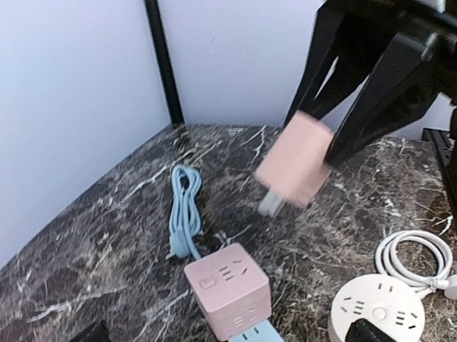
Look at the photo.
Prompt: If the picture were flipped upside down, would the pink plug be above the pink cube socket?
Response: No.

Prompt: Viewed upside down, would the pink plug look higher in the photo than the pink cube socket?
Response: No.

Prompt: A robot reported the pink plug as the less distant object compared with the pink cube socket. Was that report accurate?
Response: Yes.

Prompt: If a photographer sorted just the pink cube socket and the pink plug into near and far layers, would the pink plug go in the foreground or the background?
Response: The foreground.

